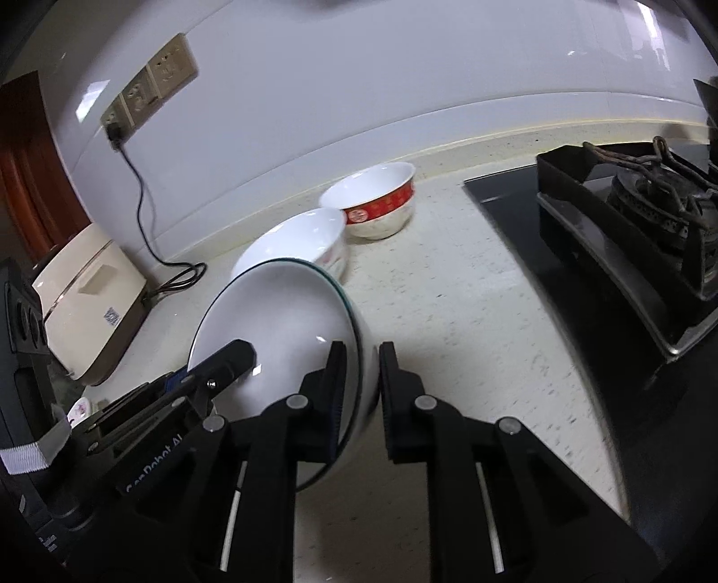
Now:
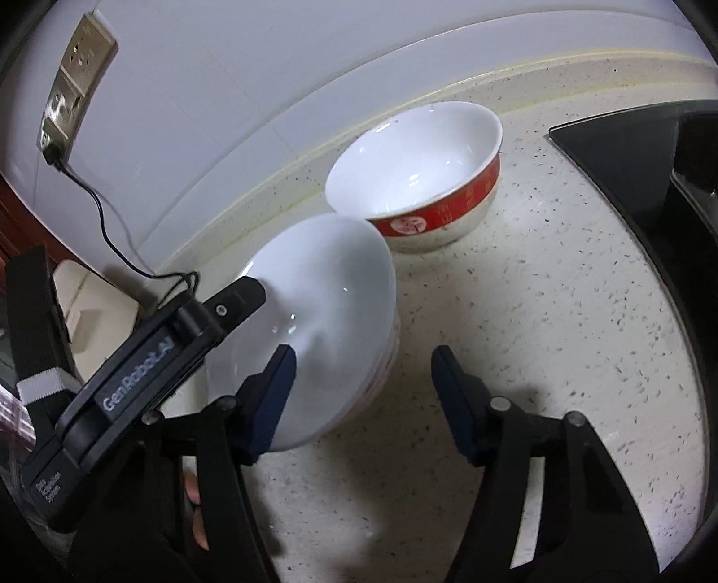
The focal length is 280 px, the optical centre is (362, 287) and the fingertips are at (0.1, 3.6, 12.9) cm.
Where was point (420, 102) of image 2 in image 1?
[388, 163]
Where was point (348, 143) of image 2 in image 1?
[336, 182]
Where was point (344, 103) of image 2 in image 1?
[340, 157]
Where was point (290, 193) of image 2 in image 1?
[292, 215]
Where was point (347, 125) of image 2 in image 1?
[340, 173]
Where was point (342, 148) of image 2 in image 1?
[332, 184]
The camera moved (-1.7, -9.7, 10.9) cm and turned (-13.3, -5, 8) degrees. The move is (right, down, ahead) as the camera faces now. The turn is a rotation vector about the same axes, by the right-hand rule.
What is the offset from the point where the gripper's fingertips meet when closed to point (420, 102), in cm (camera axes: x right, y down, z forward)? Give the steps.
Match in image 1: (388, 163)
Lens distortion: too large to triangulate
Estimated depth ~ 23.7 cm
Right of the camera ~ 6.0 cm
Down from the camera ~ -19.2 cm
From the fingertips = (right, down, depth) - fingertips = (6.0, -19.2, 23.7) - (0.1, 3.6, 12.9) = (5.9, -22.8, 10.8) cm
If I closed now, would that point be between the fingertips? no
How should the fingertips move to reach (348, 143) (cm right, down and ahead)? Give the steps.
Match in image 1: (336, 182)
Lens distortion: too large to triangulate
Estimated depth ~ 27.7 cm
Right of the camera ~ -1.4 cm
Down from the camera ~ -15.8 cm
From the fingertips = (right, down, depth) - fingertips = (-1.4, -15.8, 27.7) - (0.1, 3.6, 12.9) = (-1.5, -19.4, 14.8) cm
If I closed now, would that point be between the fingertips? no
